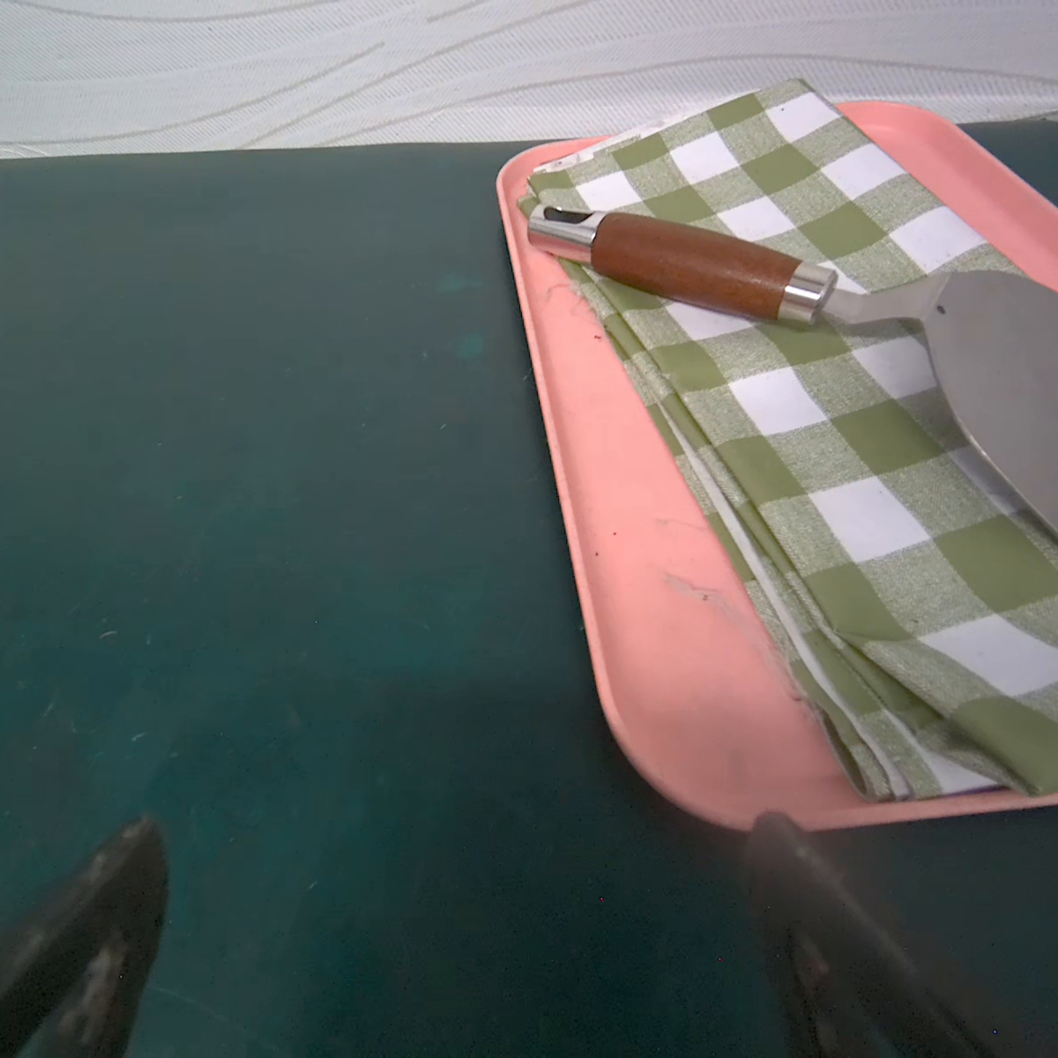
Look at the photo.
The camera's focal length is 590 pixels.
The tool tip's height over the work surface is 61 mm.
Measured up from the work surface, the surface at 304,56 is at 43 mm.
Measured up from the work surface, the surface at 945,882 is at 0 mm.
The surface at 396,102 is 19 mm above the work surface.
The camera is 167 mm above the work surface.
